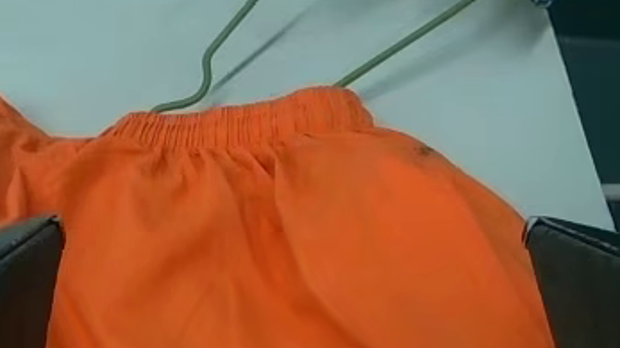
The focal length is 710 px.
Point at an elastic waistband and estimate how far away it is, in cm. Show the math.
Position in the image: (318, 109)
Edge pixels: (128, 138), (362, 105)
Span in the image = sqrt((362 - 128)**2 + (138 - 105)**2) = 236 px
Real span ~ 10.8 cm
Depth = focal length * real span / span in the image = 710 * 10.8 / 236 = 32.5 cm
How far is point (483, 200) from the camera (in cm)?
25.9
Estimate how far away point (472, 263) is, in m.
0.249
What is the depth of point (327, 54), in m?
0.380
